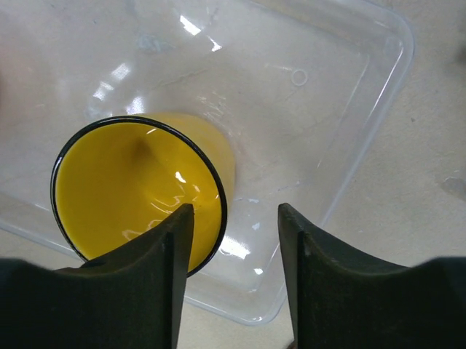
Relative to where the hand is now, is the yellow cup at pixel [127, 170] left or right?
From what I can see, left.
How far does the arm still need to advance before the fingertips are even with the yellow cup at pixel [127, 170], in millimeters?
About 49 mm along the axis.
